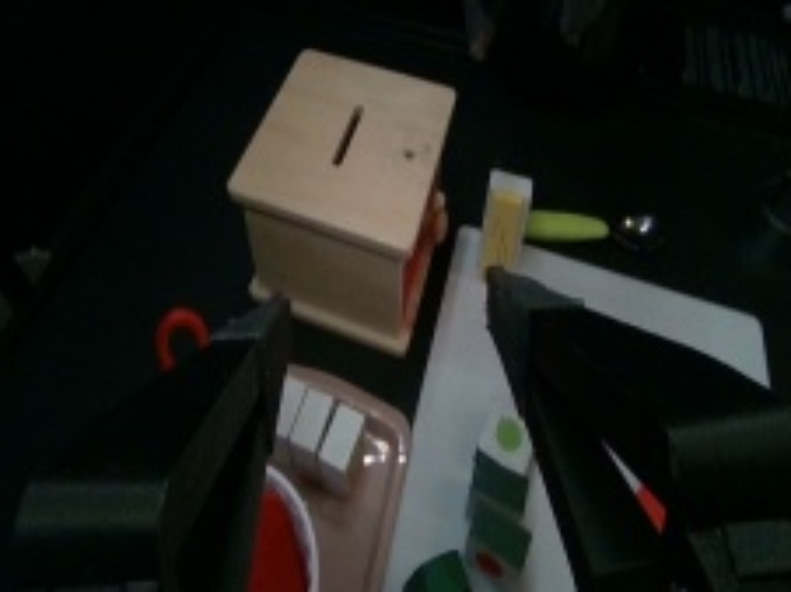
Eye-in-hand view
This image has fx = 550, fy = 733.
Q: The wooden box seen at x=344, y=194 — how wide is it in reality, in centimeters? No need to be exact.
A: About 15 cm across.
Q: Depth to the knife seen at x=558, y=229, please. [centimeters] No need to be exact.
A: It's roughly 50 cm from the lens.
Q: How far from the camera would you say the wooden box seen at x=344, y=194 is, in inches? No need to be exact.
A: The depth is 16 in.
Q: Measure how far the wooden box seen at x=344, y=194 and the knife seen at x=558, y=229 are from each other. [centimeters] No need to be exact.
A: Approximately 21 cm.
